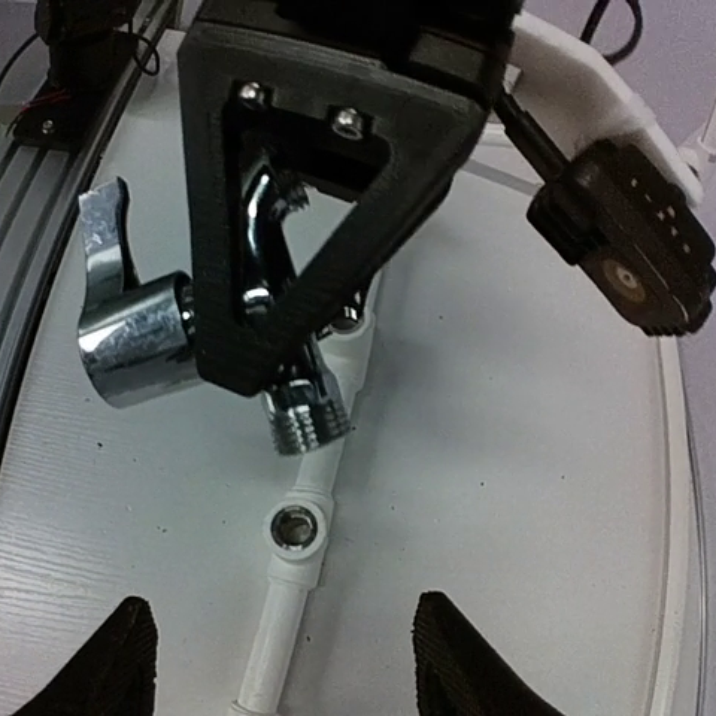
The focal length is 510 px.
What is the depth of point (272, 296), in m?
0.117
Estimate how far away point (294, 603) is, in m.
0.323
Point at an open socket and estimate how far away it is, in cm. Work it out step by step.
Position in the image: (294, 525)
Opposite edges: (293, 506), (293, 548)
Size in the image = 548 − 506 = 42 px
Physical size ≈ 2.6 cm
Distance from the camera = focal length × physical size ÷ size in the image = 510 × 2.6 ÷ 42 = 31.6 cm
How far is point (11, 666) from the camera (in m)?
0.258
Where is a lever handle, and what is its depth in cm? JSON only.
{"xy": [105, 231], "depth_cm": 14.0}
